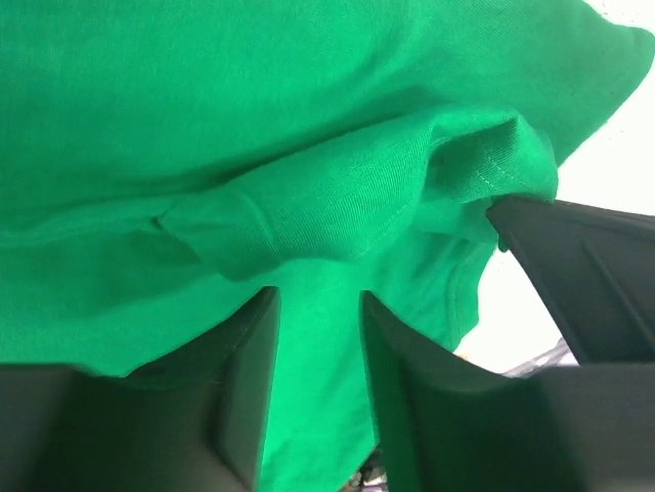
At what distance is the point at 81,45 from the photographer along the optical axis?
93mm

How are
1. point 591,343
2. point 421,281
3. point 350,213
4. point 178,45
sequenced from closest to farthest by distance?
point 178,45 < point 350,213 < point 591,343 < point 421,281

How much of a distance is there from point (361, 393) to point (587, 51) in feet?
0.745

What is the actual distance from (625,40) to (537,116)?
1.89 inches

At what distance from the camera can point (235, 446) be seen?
82 millimetres

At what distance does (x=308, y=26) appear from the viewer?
0.114 metres

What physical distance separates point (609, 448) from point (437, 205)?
5.82 inches

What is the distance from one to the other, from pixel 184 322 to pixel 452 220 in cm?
12.6

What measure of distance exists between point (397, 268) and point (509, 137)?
0.320 ft

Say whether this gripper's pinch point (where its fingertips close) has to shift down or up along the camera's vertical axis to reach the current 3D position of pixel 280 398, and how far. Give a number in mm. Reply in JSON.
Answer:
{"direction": "down", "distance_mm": 68}

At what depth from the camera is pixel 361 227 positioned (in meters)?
0.130

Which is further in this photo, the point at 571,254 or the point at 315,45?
the point at 571,254

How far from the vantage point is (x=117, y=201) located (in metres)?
0.119

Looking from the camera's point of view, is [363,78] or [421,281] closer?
[363,78]

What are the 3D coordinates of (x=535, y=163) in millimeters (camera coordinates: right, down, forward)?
(77, -31, 142)

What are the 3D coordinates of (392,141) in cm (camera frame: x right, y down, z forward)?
(2.3, -3.4, 12.6)

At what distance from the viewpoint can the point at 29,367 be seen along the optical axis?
0.035 metres

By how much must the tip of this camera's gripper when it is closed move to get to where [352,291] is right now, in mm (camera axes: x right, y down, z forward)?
(18, 4, 58)

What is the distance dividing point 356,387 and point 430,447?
219 mm

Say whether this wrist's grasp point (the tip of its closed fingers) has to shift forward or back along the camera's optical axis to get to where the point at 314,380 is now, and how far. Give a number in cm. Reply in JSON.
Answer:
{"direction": "forward", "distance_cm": 9.0}

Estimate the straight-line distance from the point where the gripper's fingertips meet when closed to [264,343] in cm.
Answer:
3.7

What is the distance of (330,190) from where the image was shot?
0.123 m

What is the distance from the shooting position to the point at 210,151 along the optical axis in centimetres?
12.2

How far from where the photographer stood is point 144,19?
9.6cm

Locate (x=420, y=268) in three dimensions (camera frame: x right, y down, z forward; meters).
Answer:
(0.057, 0.010, 0.227)

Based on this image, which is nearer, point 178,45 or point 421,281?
point 178,45

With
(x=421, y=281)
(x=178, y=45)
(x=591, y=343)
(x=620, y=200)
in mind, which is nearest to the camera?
(x=178, y=45)
